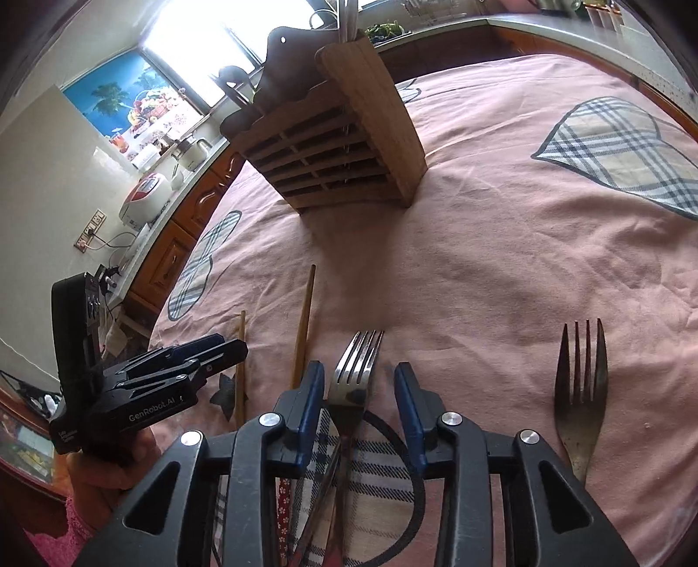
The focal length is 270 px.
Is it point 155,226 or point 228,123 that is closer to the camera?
point 228,123

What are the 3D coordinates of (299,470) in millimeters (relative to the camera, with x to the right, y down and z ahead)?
(-17, 51, 67)

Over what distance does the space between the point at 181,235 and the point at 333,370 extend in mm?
1138

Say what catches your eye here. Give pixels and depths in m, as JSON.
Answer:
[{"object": "rice cooker", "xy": [146, 199], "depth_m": 0.916}, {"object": "steel fork", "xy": [355, 362], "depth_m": 0.145}]

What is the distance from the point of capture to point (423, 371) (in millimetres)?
131

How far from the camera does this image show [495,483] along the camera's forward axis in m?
0.086

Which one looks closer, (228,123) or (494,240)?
(494,240)

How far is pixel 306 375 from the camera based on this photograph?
11.2 cm

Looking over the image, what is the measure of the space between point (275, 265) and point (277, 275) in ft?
0.051

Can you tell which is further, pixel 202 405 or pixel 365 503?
pixel 202 405

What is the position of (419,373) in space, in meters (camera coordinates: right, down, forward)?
(0.033, 0.038, 0.131)

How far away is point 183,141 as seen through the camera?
1.048 metres

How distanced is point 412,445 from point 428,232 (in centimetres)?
14.0

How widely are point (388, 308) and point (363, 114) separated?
12.8 centimetres

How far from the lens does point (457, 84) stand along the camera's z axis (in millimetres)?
291

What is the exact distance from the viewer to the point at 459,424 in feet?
0.250

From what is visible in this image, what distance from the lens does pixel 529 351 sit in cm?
10.7

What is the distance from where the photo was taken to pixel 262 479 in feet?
0.179
